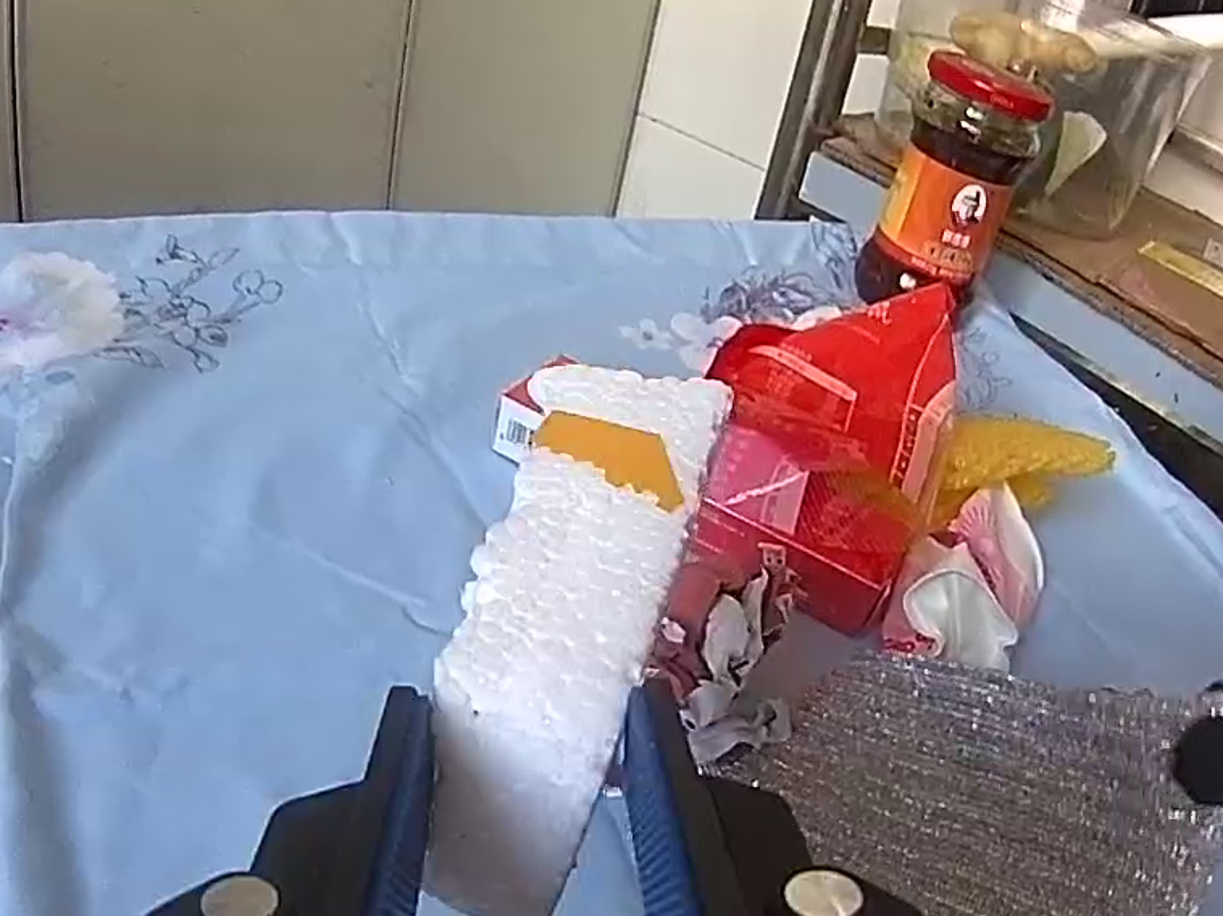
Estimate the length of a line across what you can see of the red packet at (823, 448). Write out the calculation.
Physical size: about 9.1 cm
Edge pixels: (808, 611), (837, 317)
Size in the image = sqrt((837 - 808)^2 + (611 - 317)^2) = 295 px
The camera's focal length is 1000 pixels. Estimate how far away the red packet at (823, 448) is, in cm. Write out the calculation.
Depth = focal length * physical size / size in the image = 1000 * 9.1 / 295 = 30.8 cm
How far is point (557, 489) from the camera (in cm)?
15.0
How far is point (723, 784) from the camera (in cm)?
9.9
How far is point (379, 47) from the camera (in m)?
0.89
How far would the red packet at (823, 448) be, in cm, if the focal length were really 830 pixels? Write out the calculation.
Depth = focal length * physical size / size in the image = 830 * 9.1 / 295 = 25.6 cm
